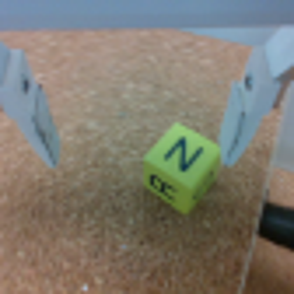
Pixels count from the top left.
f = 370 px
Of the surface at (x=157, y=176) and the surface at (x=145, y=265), the surface at (x=157, y=176) is higher.
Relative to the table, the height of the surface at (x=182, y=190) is three centimetres.
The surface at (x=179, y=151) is three centimetres above the table.
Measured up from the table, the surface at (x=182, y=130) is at three centimetres.
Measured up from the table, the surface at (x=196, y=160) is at three centimetres.
